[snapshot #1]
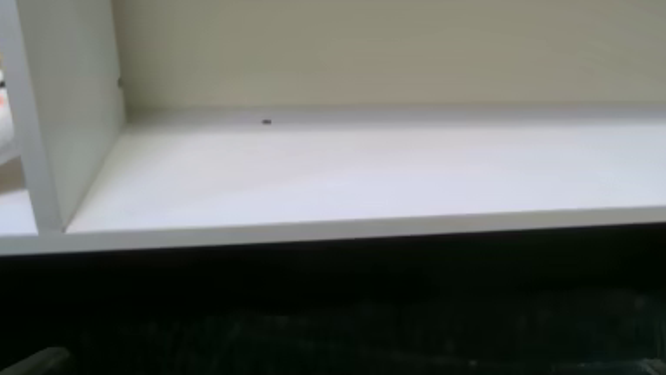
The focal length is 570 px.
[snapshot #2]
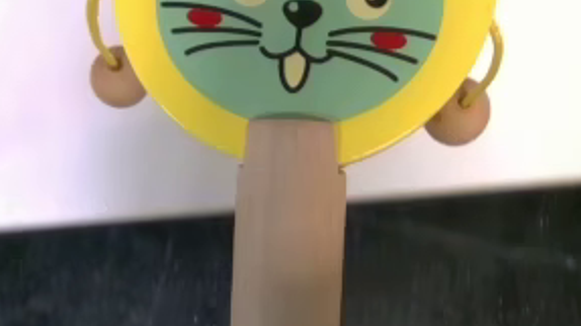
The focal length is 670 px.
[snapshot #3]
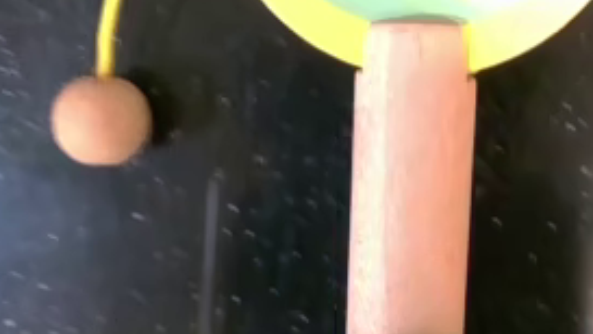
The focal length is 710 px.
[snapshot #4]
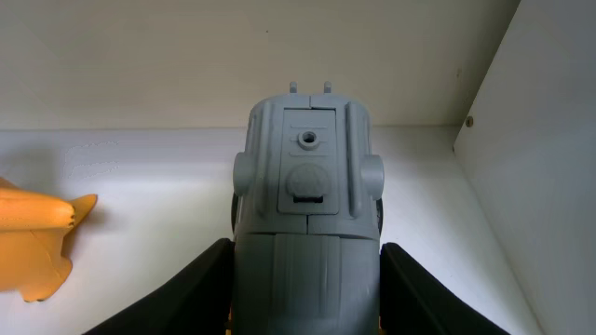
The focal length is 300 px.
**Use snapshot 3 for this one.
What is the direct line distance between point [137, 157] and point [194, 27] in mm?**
Close to 19 mm.

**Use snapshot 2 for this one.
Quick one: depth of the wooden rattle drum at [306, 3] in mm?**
Looks like 85 mm.

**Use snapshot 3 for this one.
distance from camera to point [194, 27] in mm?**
It's about 96 mm away.

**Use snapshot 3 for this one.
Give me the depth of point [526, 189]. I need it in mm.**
That's 92 mm.

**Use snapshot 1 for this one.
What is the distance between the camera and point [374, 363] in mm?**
Approximately 341 mm.

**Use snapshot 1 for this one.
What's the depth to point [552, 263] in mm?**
Somewhere near 438 mm.

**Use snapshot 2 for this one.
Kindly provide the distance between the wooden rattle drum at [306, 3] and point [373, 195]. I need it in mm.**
About 89 mm.

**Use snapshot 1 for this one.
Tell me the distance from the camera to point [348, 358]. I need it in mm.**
I'd estimate 344 mm.

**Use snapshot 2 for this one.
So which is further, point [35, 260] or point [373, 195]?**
Point [35, 260] is the farther one.

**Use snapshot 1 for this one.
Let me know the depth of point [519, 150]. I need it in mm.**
That's 418 mm.

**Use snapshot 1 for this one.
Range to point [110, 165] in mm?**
Roughly 376 mm.

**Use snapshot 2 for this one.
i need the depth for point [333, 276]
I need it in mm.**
87 mm.

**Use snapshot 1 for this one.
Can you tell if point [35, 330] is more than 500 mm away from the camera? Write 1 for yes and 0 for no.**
0

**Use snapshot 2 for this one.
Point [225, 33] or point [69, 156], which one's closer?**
Point [225, 33] is closest.

